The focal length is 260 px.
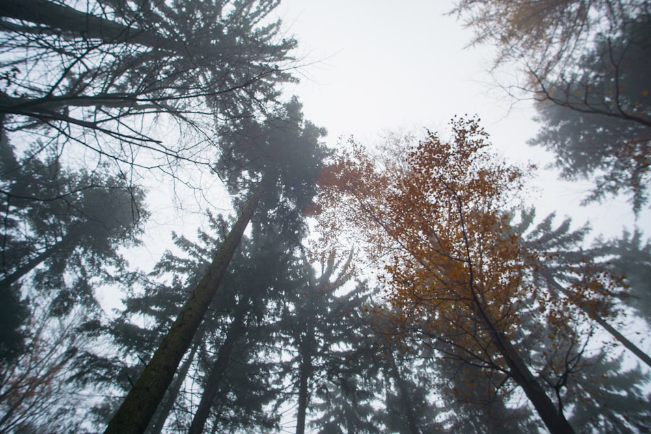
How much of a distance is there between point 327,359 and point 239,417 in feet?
11.2

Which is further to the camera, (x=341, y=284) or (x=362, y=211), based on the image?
(x=341, y=284)

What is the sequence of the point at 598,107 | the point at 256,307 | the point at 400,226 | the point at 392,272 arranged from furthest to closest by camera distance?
1. the point at 598,107
2. the point at 256,307
3. the point at 400,226
4. the point at 392,272

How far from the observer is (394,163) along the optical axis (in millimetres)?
9688

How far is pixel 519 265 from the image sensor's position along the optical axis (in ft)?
14.9

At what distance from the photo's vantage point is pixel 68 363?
11.1 m

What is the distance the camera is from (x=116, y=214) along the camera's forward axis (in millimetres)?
16266

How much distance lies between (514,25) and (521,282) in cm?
687

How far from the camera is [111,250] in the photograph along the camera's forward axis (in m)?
13.3

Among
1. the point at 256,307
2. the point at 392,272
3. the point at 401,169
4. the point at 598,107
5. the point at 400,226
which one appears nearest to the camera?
the point at 392,272

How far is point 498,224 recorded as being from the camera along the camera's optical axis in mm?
5621

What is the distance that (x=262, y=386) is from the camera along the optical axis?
8.34m

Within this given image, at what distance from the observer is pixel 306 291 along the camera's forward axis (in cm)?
1193

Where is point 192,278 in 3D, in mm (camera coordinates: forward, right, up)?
(10438, -5432, -2497)

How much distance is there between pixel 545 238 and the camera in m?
14.0

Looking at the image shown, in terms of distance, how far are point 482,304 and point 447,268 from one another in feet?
3.09

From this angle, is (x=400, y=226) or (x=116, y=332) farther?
(x=116, y=332)

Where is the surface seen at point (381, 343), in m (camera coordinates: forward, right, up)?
(9.88, 2.15, -4.90)

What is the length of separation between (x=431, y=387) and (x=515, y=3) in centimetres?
1329

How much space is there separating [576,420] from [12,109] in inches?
1099

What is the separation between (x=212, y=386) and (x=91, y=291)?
400 inches

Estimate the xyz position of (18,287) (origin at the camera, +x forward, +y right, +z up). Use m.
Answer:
(10.23, -12.27, -2.81)

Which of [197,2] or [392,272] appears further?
[197,2]
